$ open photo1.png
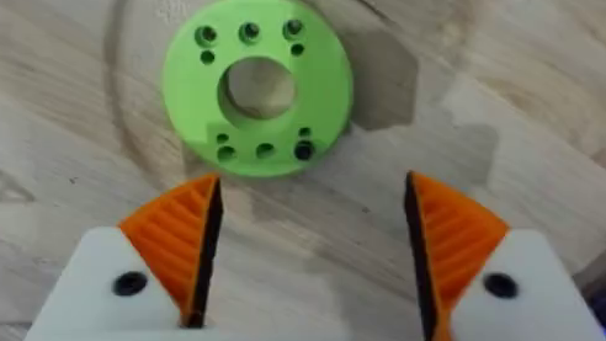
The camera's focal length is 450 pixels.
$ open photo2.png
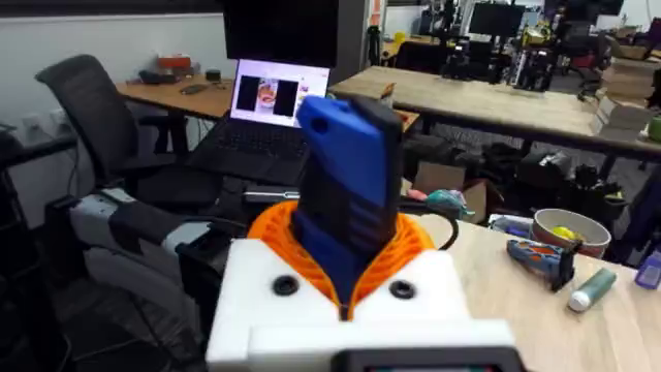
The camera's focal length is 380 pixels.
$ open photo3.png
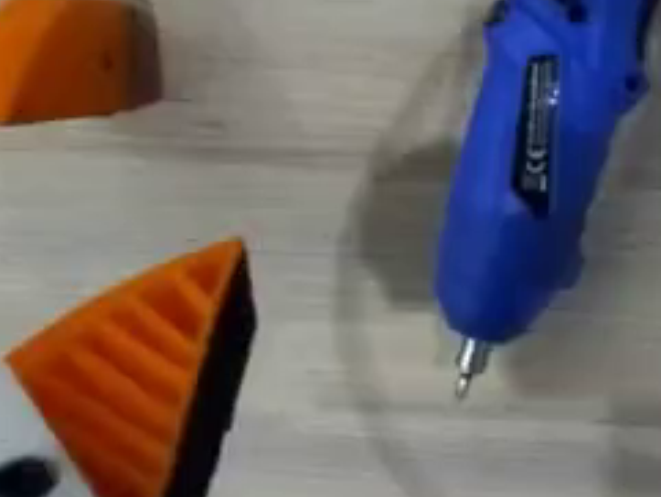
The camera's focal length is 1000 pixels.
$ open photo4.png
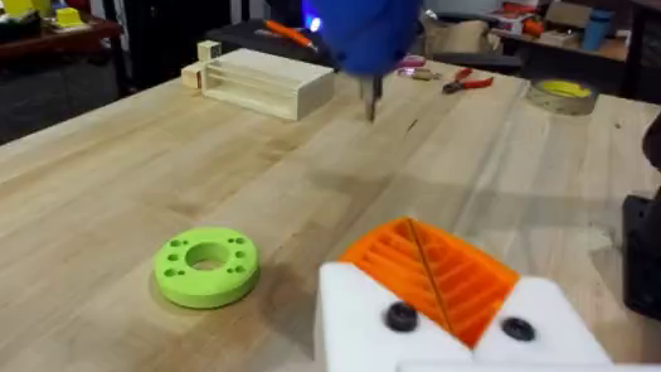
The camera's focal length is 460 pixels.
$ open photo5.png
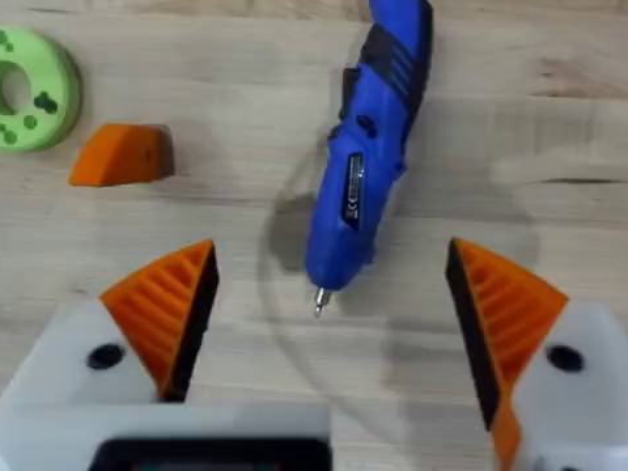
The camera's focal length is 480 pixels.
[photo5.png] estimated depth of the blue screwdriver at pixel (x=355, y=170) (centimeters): 31.1
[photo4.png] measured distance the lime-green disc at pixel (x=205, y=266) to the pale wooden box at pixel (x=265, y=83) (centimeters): 37.4
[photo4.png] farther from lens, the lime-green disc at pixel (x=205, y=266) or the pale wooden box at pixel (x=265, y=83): pale wooden box
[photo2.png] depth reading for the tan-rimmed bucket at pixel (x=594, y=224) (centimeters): 84.6
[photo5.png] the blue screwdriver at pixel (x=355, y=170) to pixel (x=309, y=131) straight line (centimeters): 6.0
